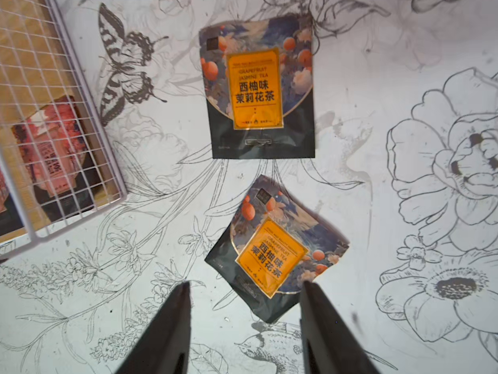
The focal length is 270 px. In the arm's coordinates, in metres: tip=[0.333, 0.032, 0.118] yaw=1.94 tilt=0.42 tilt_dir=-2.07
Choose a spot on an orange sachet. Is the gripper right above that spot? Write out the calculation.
Orange sachet: pixel (277, 253)
Going straight down, the gripper lands at: (287, 200)
Error right in the image: about -0.006 m
Error up in the image: about -0.037 m
Image right, in the arm's axes = (cos(yaw), sin(yaw)) = (cos(1.94), sin(1.94)) = (-0.361, 0.933)
Image up, in the arm's axes = (-sin(yaw), cos(yaw)) = (-0.933, -0.361)
Move = error right * image right + error up * image up = -0.006 * (-0.361, 0.933) + (-0.037) * (-0.933, -0.361) = (0.037, 0.008) m
Goal = tip + move = (0.333, 0.032) + (0.037, 0.008) = (0.370, 0.040) m
Length of the move = sqrt(0.037^2 + 0.008^2) = 0.038 m
Lined up (within 0.02 m)? 0.038 >= 0.02, so no
